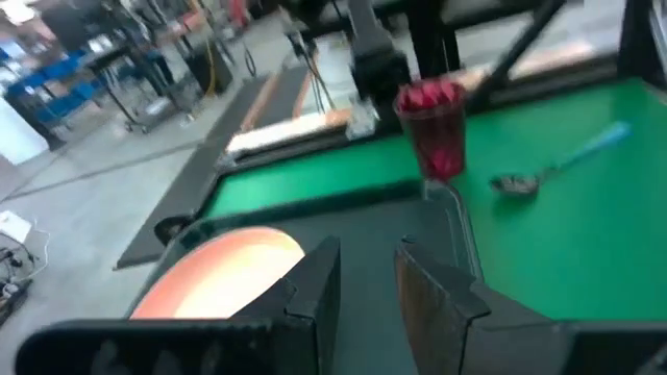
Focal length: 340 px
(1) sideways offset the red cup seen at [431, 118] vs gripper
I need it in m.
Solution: 0.101 m to the right
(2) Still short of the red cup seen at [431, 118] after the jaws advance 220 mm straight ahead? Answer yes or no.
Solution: yes
